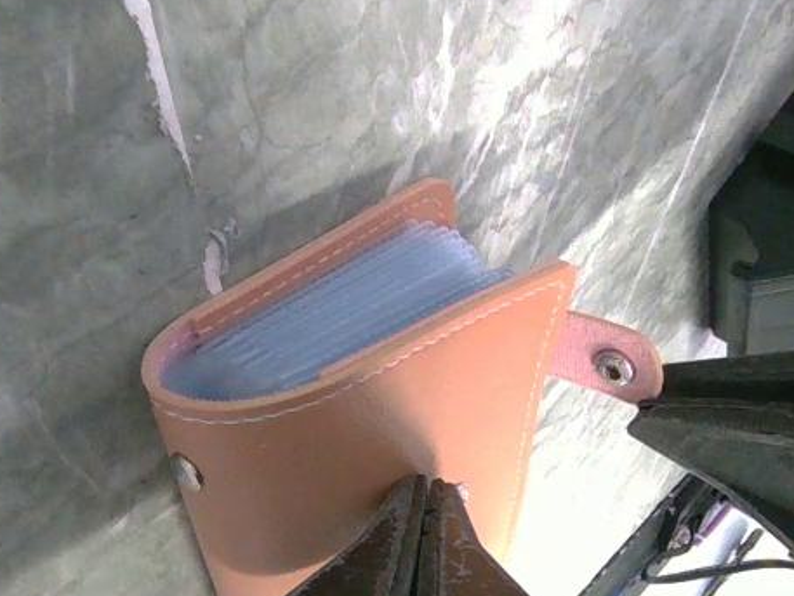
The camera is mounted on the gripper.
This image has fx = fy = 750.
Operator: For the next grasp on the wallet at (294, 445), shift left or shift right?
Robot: left
